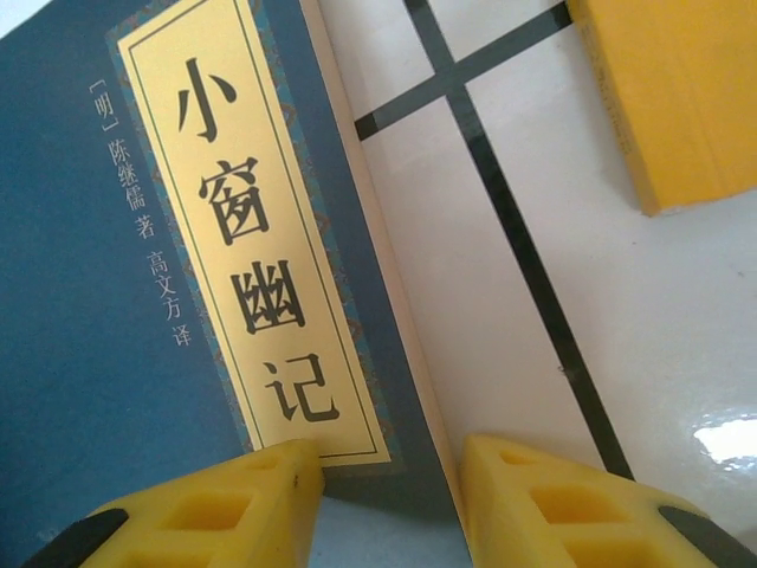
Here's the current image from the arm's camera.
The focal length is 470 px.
Query: Which has less clearance from the photo's top edge, the blue book at 206,312 or the yellow book at 674,64? Format: JSON
Result: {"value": "the yellow book"}
Query: Scanning the photo from top to bottom, do you reach the blue book at 206,312 before the yellow book at 674,64? Format: JSON
Result: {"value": "no"}
Query: Leave the leftmost of the two items and take the other. Which one gets taken, the yellow book at 674,64 or the blue book at 206,312? Format: JSON
Result: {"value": "the yellow book"}
Query: Suppose someone stood far beyond both objects, looking straight back toward the camera. Which would be nearer to them, the blue book at 206,312 or the yellow book at 674,64? Format: JSON
Result: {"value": "the blue book"}
Query: Suppose a caption reads 'the yellow book at 674,64 appears on the right side of the blue book at 206,312'. Is the caption in error? Format: JSON
Result: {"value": "no"}
Query: If the yellow book at 674,64 were put where the blue book at 206,312 is and the blue book at 206,312 where the yellow book at 674,64 is, would the blue book at 206,312 be moving toward the camera? Format: JSON
Result: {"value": "yes"}
